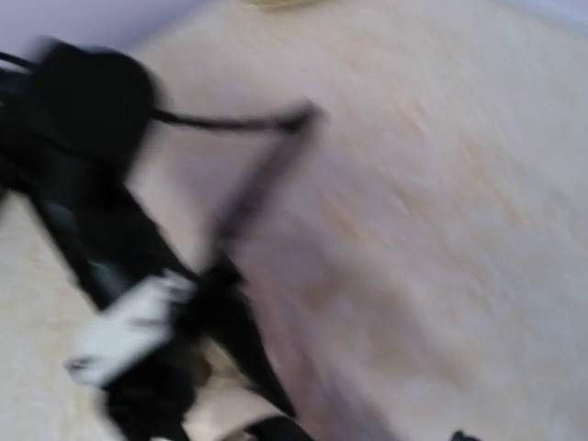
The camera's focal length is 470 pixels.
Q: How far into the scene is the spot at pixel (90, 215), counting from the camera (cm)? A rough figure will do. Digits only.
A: 22
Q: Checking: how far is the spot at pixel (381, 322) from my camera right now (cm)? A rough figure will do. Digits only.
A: 30
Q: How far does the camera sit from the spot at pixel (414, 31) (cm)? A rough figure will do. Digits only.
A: 48
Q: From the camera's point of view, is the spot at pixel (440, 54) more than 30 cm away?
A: yes
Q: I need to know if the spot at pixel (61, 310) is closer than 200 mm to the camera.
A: no
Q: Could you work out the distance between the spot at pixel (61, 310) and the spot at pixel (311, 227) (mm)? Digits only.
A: 236
